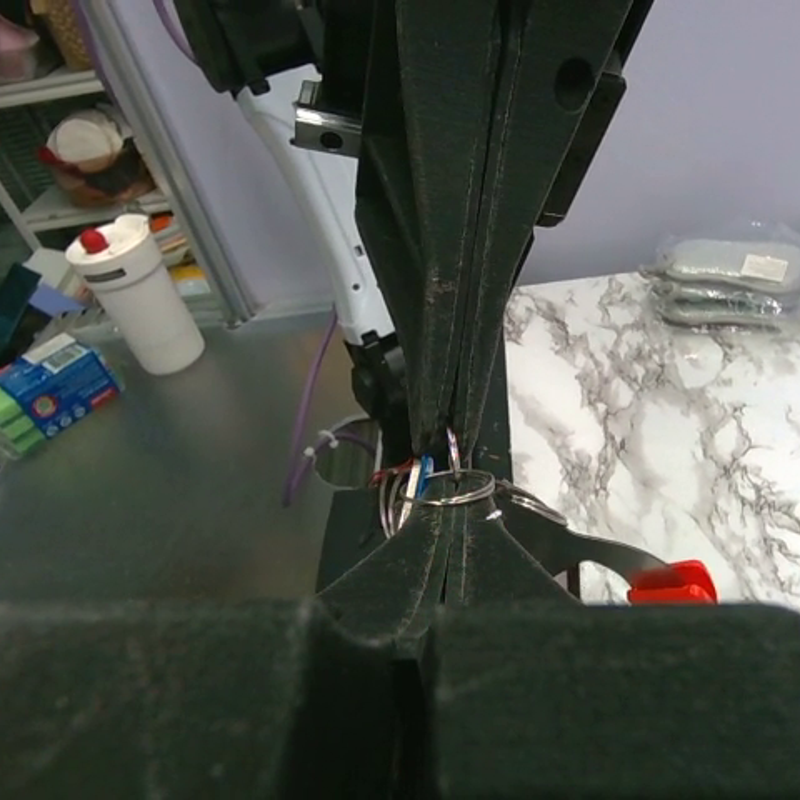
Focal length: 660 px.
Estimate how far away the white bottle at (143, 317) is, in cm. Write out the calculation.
Real size ≈ 17.2 cm
Opposite edges: (102, 227), (169, 372)
Size in pixels = sqrt((169 - 102)^2 + (372 - 227)^2) = 160 px
Depth = focal length * real size / size in pixels = 660 * 17.2 / 160 = 71.0 cm
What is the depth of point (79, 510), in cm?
62.7
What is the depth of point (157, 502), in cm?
62.0
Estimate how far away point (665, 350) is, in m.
0.682
